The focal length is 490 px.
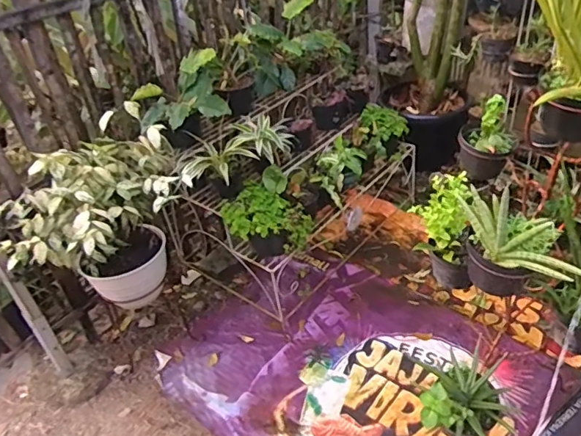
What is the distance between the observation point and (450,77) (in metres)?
2.678

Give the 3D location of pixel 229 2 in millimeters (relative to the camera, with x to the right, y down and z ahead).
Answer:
(-251, -906, 2089)

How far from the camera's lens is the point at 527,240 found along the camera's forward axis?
0.975 meters

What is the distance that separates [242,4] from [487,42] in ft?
3.519

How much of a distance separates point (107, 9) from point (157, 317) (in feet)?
3.903

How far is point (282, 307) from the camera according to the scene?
1939 mm

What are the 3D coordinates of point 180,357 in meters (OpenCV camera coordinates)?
(-0.432, 0.549, 1.977)

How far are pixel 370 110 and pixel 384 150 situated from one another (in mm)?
298

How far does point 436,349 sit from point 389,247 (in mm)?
597

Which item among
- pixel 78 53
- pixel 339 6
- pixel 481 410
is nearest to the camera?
pixel 481 410

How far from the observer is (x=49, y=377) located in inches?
73.15

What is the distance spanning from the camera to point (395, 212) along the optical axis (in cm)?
244.6

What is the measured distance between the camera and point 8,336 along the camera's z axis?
1808 mm

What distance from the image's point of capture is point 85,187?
144.2 centimetres

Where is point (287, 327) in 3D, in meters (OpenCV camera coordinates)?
(-0.011, 0.445, 2.001)

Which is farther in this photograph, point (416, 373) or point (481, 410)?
point (416, 373)

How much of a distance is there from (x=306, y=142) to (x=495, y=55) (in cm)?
91.0

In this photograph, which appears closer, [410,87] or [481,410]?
[481,410]

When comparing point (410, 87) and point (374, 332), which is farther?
point (410, 87)

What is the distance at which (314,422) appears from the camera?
1.685m

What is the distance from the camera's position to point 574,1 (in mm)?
901

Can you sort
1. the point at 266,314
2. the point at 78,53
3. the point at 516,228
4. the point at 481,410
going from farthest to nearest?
the point at 266,314, the point at 78,53, the point at 481,410, the point at 516,228

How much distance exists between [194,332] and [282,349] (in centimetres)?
37.8
